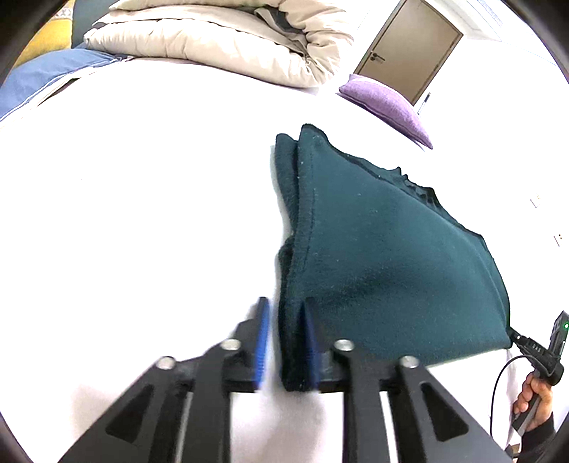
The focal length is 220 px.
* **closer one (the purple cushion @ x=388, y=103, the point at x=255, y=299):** the point at x=255, y=299
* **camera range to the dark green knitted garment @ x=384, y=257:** 15.9 cm
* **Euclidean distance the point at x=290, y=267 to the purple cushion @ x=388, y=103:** 80.4 cm
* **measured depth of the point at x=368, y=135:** 42.1 cm
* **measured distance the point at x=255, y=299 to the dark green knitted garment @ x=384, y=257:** 10.4 cm
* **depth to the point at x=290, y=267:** 13.2 cm
